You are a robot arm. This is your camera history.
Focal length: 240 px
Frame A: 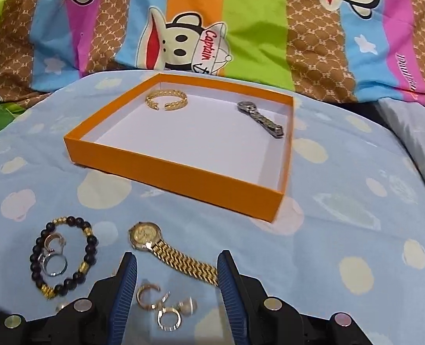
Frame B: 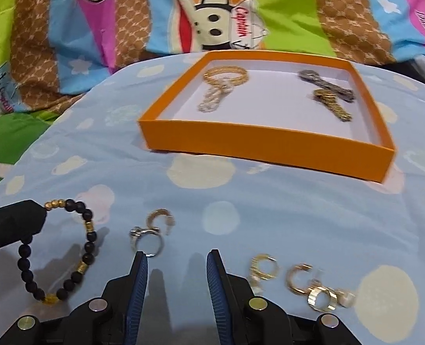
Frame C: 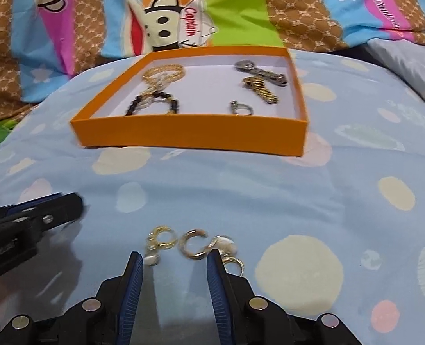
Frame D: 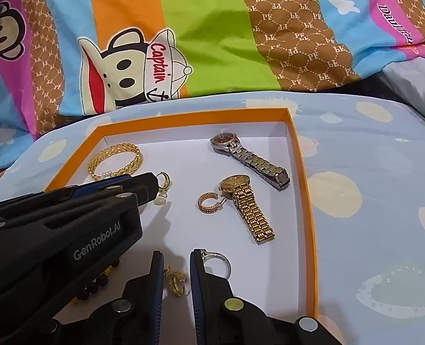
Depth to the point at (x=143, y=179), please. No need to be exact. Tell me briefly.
Approximately 145 millimetres.
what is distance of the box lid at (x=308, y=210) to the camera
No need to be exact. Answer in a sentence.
It's about 123 millimetres away.
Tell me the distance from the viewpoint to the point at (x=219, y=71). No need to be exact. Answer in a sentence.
It's 392 millimetres away.
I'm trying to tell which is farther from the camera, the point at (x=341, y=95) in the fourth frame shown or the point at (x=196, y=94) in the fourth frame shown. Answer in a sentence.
The point at (x=196, y=94) in the fourth frame shown is the farther one.
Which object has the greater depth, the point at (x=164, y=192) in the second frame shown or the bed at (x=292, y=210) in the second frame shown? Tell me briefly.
Farther: the point at (x=164, y=192) in the second frame shown
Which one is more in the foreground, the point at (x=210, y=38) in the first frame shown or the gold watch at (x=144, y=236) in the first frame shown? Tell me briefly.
the gold watch at (x=144, y=236) in the first frame shown
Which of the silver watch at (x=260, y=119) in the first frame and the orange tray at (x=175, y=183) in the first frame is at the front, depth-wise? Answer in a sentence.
The orange tray is nearer the lens.
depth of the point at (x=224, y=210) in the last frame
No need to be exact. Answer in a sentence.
The camera is 171 millimetres from the point at (x=224, y=210) in the last frame.
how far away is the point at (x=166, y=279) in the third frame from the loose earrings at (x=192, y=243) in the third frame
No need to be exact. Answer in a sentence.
My estimate is 26 millimetres.
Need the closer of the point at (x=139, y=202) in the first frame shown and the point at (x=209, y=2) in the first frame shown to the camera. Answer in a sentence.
Pretty sure it's the point at (x=139, y=202) in the first frame shown.
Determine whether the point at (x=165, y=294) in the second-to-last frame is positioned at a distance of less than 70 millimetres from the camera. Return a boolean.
False
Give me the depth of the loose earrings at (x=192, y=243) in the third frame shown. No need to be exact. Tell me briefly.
About 135 millimetres.
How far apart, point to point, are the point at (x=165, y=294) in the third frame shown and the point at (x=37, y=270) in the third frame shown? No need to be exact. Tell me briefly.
About 98 millimetres apart.
